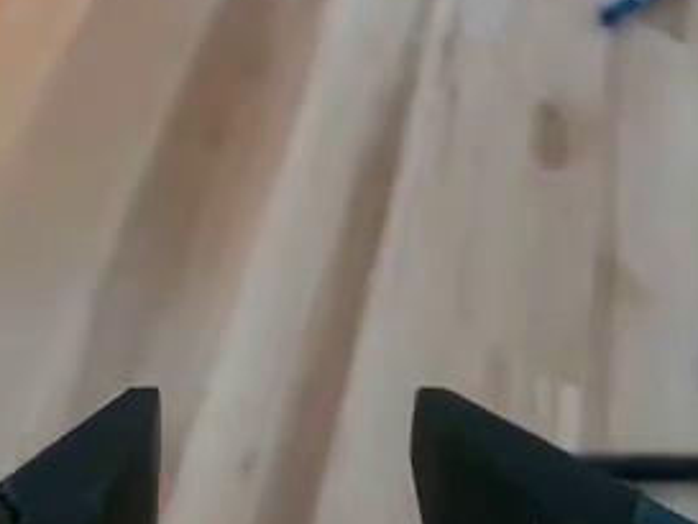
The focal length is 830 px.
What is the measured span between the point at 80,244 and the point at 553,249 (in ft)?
0.606

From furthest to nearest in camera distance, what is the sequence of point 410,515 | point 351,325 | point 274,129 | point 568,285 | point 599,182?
point 599,182, point 568,285, point 274,129, point 351,325, point 410,515

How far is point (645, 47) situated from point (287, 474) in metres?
0.291

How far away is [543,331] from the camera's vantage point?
0.319 metres

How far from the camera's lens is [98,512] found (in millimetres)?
68

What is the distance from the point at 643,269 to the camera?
1.168ft

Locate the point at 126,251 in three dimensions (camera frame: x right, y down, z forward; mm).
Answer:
(-72, -3, 262)

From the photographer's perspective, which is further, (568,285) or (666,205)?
(666,205)

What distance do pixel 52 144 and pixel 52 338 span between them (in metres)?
0.070

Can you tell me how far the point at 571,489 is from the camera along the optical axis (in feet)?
0.263

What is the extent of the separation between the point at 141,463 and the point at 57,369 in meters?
0.164

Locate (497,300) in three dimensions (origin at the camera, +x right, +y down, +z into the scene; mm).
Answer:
(53, 15, 317)

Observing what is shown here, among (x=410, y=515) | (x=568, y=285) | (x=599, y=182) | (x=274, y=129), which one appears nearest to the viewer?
(x=410, y=515)

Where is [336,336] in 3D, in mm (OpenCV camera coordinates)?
(-5, 25, 281)

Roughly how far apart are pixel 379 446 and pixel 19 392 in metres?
0.114

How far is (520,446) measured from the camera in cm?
9.1

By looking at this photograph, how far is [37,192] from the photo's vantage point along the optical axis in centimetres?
25.7

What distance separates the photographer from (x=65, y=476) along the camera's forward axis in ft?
0.243

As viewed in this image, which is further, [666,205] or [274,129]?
[666,205]

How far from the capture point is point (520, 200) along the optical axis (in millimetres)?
345

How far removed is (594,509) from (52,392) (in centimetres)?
19.0

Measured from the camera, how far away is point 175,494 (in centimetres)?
23.4

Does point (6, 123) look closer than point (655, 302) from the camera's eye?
Yes
